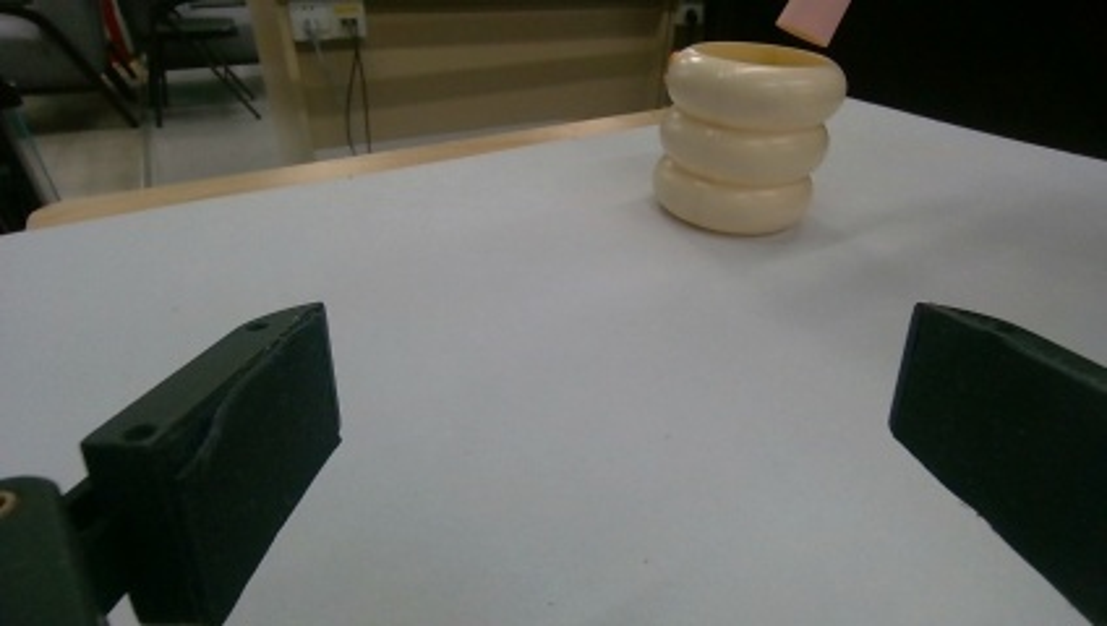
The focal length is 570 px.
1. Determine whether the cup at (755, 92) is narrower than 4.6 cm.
No
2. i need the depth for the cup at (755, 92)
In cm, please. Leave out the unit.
30.5
